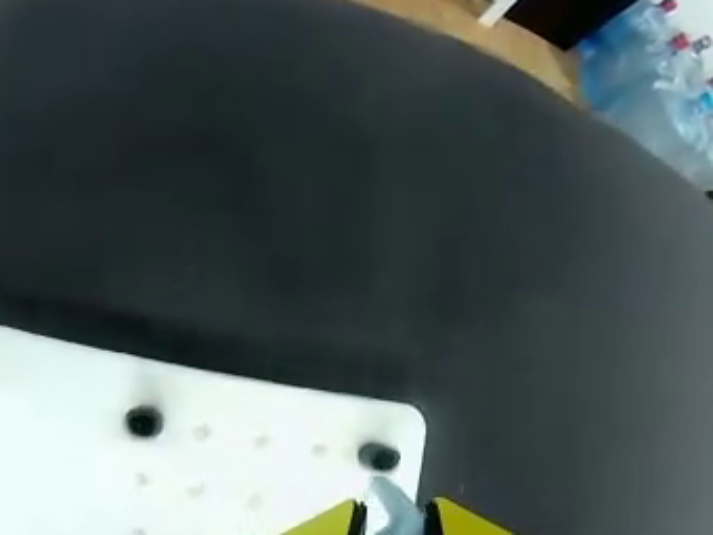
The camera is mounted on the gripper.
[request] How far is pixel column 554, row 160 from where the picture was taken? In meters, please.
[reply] Close to 0.225 m.
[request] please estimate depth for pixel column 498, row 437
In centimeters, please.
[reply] 17.4 cm, roughly.
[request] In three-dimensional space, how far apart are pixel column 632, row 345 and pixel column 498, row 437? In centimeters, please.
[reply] I'd say 11.1 cm.
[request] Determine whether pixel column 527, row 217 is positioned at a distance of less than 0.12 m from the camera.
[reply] Nope
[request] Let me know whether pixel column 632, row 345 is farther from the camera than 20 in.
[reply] Nope
